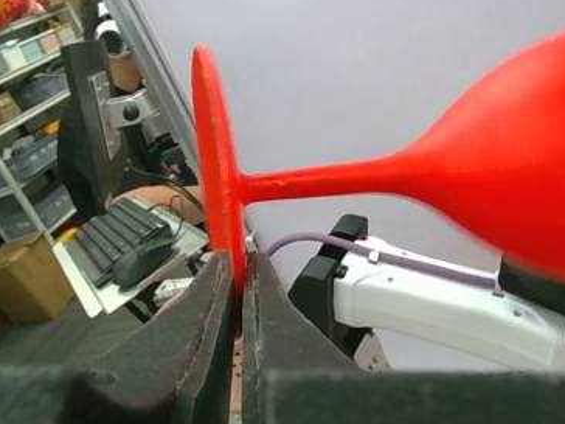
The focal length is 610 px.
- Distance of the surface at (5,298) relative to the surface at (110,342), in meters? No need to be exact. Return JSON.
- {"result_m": 1.2}
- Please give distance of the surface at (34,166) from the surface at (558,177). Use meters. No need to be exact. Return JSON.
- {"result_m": 4.6}
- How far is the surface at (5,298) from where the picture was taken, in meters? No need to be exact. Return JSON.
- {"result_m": 4.1}
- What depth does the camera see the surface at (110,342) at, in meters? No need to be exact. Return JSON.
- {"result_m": 3.3}
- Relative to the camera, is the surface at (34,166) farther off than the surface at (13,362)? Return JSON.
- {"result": true}
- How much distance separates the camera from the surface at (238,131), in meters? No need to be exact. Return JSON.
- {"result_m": 0.8}
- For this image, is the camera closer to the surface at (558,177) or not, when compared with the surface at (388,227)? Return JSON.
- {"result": true}
